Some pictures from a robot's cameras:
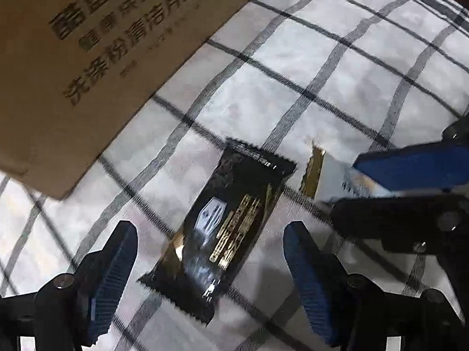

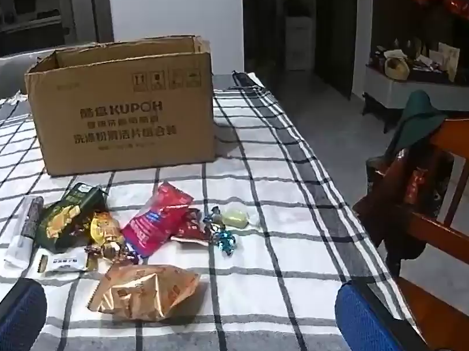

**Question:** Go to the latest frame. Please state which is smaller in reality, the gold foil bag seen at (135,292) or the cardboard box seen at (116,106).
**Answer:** the gold foil bag

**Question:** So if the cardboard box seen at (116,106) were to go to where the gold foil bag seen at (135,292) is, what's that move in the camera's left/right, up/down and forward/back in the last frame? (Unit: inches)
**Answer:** right 1.9in, then down 6.9in, then back 6.6in

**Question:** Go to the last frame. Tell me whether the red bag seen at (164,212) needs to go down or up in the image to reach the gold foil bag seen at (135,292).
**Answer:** down

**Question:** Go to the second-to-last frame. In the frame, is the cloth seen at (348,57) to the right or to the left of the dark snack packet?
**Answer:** right

